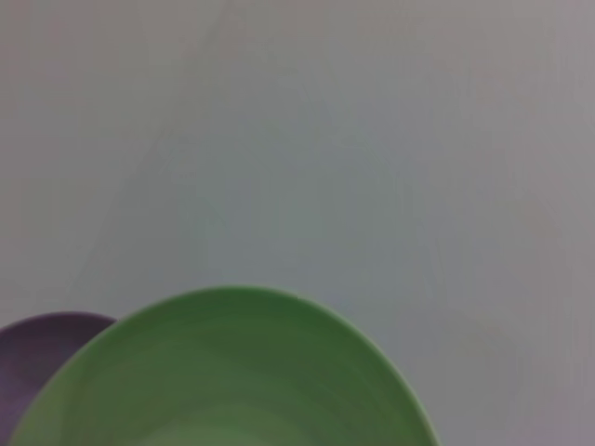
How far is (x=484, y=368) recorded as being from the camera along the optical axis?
20.80 inches

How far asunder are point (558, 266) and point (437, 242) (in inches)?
4.53

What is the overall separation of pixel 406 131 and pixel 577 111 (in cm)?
17.9

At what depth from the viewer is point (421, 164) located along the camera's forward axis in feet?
1.999

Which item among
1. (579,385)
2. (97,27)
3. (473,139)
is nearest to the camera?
(579,385)

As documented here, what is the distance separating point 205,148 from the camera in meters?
0.657

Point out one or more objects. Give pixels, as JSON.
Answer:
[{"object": "mint plate", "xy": [223, 372]}]

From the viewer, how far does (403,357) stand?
54.2 cm

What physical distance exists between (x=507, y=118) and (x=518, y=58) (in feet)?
0.255

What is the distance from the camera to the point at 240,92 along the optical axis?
2.223 feet

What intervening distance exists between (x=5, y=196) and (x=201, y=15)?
32.5 cm

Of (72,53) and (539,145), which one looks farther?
(72,53)

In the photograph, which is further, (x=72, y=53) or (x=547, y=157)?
(x=72, y=53)

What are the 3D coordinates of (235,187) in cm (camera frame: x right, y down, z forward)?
(-7.7, -4.2, 63.3)

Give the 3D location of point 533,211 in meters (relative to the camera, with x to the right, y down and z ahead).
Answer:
(0.232, -0.013, 0.573)

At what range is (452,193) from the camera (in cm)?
59.3

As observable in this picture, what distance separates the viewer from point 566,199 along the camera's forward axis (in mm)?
573

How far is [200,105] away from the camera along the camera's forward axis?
0.679 metres
